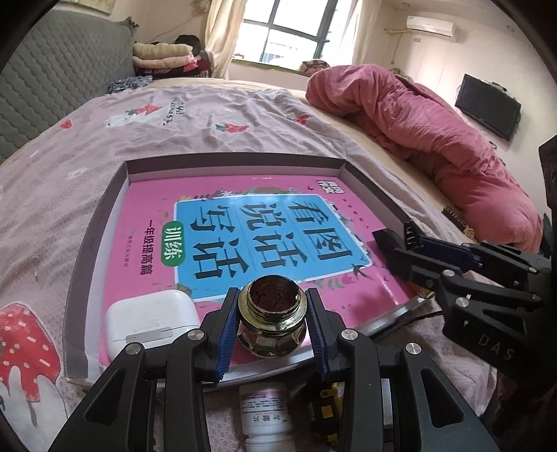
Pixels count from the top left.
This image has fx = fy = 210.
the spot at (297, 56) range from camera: 2542 mm
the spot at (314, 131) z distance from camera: 499 mm
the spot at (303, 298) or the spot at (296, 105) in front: The spot at (303, 298)
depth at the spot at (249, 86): 1074 mm
